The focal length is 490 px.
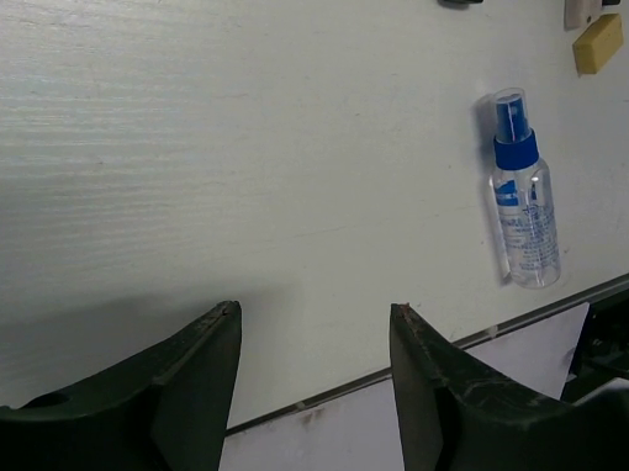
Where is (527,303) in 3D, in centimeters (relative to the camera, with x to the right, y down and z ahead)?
(16.1, 5.2, 35.8)

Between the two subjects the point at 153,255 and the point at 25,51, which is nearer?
the point at 25,51

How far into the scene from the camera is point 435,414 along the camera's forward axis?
0.07 meters

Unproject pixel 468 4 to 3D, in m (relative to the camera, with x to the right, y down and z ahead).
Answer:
(0.077, -0.115, 0.243)

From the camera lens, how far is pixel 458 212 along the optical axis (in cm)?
28.3

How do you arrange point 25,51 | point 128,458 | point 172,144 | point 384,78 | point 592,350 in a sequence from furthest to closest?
point 592,350 > point 384,78 > point 172,144 > point 25,51 > point 128,458

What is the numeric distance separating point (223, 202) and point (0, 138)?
7.8 centimetres

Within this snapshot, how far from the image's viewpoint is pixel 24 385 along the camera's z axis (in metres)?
0.17

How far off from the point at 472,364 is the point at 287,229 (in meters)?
0.14

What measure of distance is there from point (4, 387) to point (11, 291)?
3.7 cm

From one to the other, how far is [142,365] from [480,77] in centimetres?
23.6

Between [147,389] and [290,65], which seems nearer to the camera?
[147,389]

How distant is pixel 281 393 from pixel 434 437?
0.591 feet

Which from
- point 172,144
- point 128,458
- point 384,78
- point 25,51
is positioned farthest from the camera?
point 384,78

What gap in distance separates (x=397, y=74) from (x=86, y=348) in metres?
0.18

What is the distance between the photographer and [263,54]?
0.631ft

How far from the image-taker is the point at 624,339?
1.476 ft

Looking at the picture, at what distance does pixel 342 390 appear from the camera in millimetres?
271

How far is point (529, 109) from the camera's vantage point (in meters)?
0.29

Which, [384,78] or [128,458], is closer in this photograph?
[128,458]

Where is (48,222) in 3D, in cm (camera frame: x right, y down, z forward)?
(-9.0, -0.4, 16.6)

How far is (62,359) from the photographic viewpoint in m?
0.18

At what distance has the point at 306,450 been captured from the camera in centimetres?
26.3
